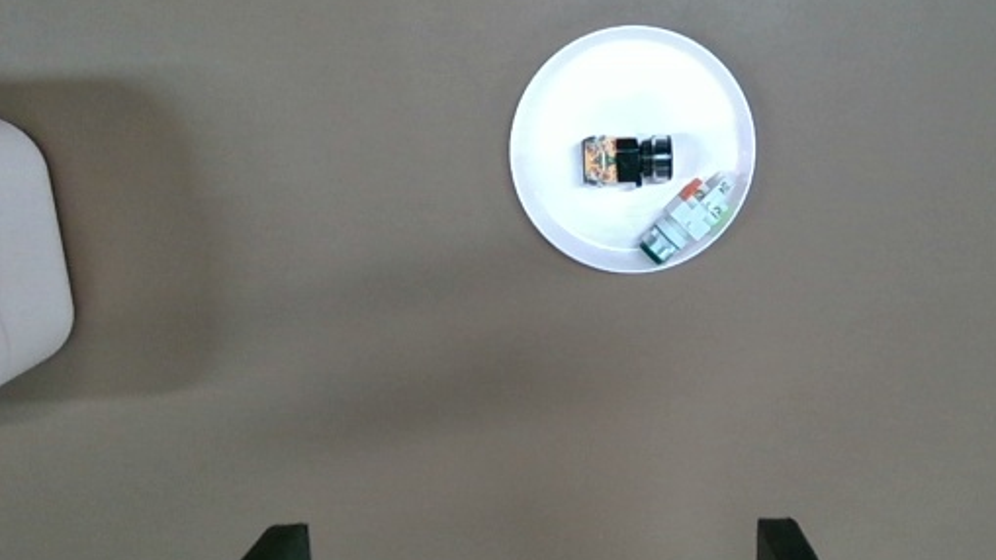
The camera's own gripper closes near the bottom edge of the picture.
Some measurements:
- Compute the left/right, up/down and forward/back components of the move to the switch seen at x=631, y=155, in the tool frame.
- Right by 2.0 inches, up by 3.5 inches, forward by 16.1 inches.
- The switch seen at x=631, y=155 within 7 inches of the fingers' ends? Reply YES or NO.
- NO.
